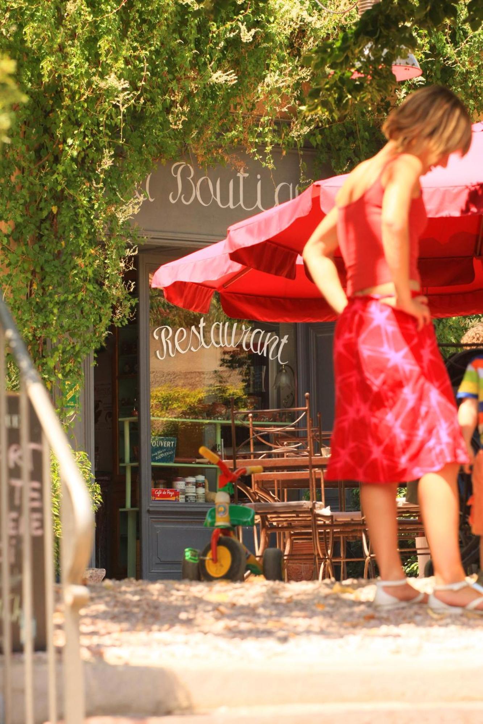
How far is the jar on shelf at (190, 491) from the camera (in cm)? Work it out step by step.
Opposite edges: (190, 476), (190, 502)
Physical size ≈ 23.4 cm
Apparent size = 502 − 476 = 26 px
Focal length ≈ 1890 px
Distance = focal length × physical size ÷ apparent size = 1890 × 23.4 ÷ 26 = 1701.0 cm
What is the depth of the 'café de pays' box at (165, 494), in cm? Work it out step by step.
Opposite edges: (151, 494), (179, 495)
Physical size ≈ 25.4 cm
Apparent size = √((179 − 151)² + (495 − 494)²) = 28 px
Distance = focal length × physical size ÷ apparent size = 1890 × 25.4 ÷ 28 = 1714.5 cm
